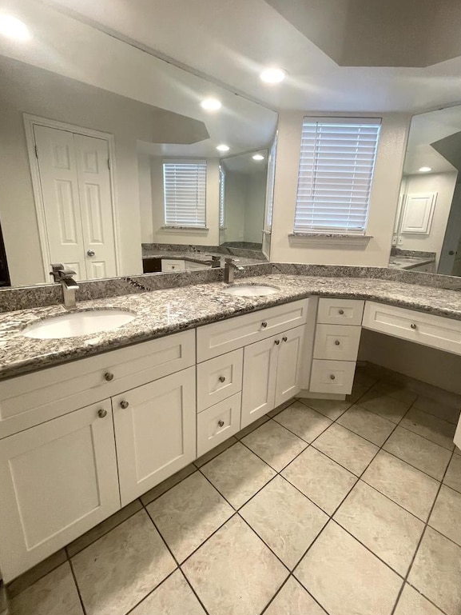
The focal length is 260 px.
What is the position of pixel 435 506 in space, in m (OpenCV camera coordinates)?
(0.97, 0.93, 1.26)

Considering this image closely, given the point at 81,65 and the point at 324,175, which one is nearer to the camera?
the point at 81,65

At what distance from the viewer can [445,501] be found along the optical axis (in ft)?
4.21

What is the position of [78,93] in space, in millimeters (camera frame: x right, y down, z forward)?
(-682, -964, 1151)

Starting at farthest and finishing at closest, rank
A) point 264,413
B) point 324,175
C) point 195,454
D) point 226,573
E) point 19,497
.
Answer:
point 324,175 > point 264,413 > point 195,454 > point 226,573 > point 19,497

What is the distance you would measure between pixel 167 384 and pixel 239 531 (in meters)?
0.70

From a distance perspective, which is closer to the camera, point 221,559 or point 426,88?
point 221,559

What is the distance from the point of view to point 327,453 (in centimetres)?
154

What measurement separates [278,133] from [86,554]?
255 centimetres

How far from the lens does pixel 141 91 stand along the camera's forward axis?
1.32 meters

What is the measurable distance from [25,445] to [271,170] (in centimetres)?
205

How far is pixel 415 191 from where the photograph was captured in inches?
71.4

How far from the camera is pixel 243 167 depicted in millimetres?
1836

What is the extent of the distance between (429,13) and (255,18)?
0.68m

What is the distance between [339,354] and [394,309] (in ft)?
1.49

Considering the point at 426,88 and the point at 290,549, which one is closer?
the point at 290,549

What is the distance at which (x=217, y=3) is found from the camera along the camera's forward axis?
94cm

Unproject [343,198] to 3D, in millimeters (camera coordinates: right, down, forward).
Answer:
(880, -847, 1967)

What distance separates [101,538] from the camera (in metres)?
1.14

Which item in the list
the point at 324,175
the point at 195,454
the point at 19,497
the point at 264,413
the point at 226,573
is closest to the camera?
the point at 19,497

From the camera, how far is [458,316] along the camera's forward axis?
1.33m

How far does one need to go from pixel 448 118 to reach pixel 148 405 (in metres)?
2.45

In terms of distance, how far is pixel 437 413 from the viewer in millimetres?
1867
